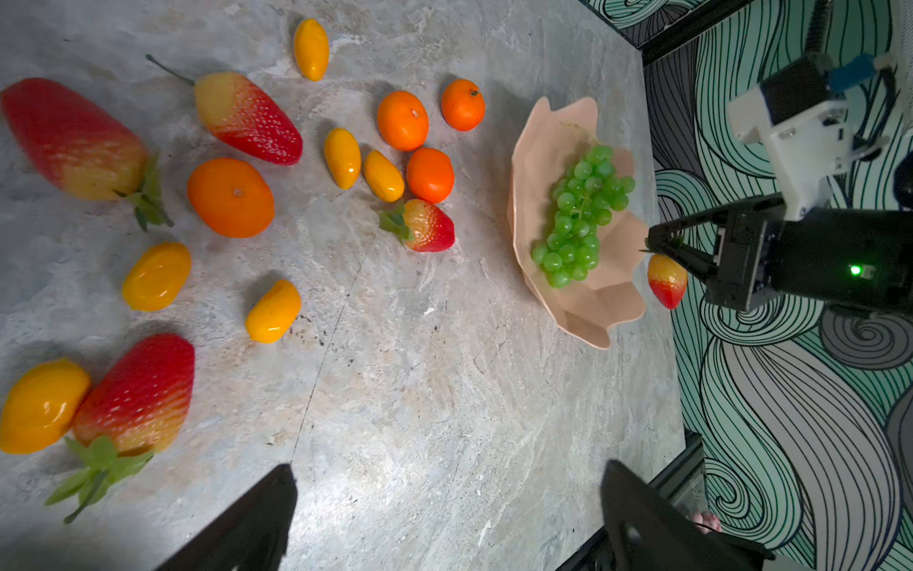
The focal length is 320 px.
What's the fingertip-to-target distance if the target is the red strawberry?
11.6 in
